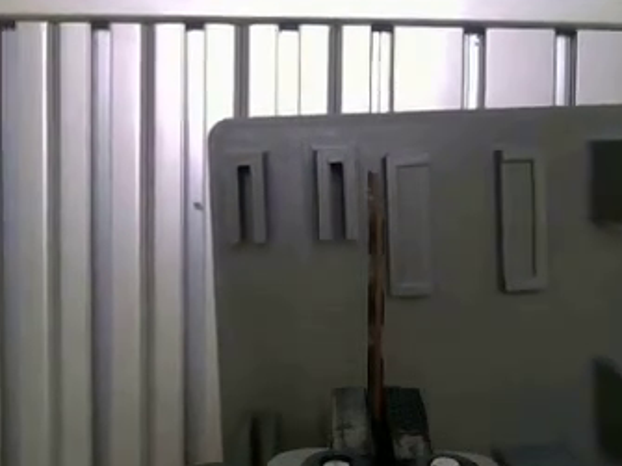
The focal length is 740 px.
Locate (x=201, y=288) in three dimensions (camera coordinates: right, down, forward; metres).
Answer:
(-0.047, 0.023, 0.316)

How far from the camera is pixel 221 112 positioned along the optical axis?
1.010ft

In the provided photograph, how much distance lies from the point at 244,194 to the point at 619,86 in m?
0.166

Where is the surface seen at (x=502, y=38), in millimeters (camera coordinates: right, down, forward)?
(81, -83, 307)

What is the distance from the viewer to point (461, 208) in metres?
0.305

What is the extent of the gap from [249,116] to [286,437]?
13.6 cm

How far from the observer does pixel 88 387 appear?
1.044 feet

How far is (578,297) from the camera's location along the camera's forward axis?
31.1 cm

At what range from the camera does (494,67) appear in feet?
1.010

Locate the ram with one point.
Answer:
(372, 294)

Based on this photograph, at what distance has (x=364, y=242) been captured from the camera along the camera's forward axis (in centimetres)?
30.6

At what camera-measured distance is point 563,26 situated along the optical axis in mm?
307

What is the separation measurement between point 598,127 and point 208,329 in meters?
0.186

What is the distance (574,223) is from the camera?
0.308 m

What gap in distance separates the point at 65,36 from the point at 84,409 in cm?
15.9

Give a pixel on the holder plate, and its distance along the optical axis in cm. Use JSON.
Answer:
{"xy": [554, 349], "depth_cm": 31.3}
